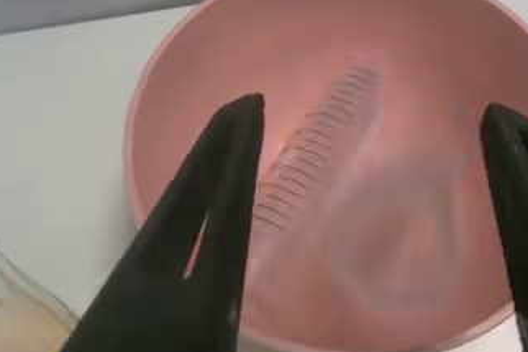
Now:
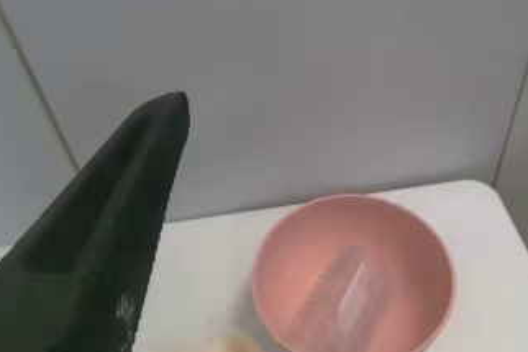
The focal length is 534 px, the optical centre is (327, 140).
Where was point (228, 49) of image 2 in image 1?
out of view
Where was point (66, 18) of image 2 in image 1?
out of view
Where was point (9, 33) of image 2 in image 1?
out of view
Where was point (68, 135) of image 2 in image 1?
out of view
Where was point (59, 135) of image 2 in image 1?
out of view
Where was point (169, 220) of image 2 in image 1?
[21, 27]
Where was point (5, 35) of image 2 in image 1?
out of view
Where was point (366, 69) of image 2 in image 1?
out of view
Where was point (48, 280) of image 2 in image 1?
on the gripper
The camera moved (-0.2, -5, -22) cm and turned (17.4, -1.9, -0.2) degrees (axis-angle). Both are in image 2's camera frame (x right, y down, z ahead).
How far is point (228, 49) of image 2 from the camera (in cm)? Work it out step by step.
Same point in image 1: out of view, so can't triangulate
Estimated depth ≈ 40.3 cm
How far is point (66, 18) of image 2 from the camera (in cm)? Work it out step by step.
Same point in image 1: out of view, so can't triangulate
Estimated depth ≈ 36.2 cm
